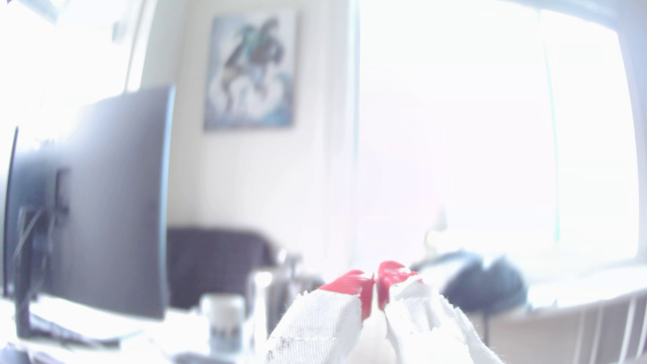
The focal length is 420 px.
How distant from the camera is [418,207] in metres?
1.01

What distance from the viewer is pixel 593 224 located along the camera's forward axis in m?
1.00

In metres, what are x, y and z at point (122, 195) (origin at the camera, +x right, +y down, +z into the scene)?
(-0.312, 0.007, 0.524)

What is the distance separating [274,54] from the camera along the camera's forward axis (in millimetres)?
1008

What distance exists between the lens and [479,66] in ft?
3.40

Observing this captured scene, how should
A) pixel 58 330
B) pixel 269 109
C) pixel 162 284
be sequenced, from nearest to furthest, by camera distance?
pixel 162 284
pixel 58 330
pixel 269 109

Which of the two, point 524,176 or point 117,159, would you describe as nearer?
point 117,159

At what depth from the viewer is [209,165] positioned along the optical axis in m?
1.00

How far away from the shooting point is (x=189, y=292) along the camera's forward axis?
92.1 centimetres

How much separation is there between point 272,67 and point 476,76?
1.766 ft

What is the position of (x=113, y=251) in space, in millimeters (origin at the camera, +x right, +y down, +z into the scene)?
(-332, 91, 520)

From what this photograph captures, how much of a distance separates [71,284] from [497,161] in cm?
101.1

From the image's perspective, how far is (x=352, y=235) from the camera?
97.7 cm

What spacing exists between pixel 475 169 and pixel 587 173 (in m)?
0.38

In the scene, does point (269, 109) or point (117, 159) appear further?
point (269, 109)

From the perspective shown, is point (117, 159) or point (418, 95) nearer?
point (117, 159)

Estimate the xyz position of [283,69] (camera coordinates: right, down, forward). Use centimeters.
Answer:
(-14.2, -30.4, 100.5)

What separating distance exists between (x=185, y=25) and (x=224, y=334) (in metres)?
0.87

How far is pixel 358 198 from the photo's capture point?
1016mm

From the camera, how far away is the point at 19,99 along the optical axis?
90.8 cm

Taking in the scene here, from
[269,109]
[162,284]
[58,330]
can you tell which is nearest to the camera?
[162,284]

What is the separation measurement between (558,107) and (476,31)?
1.060ft

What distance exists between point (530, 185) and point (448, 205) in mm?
246
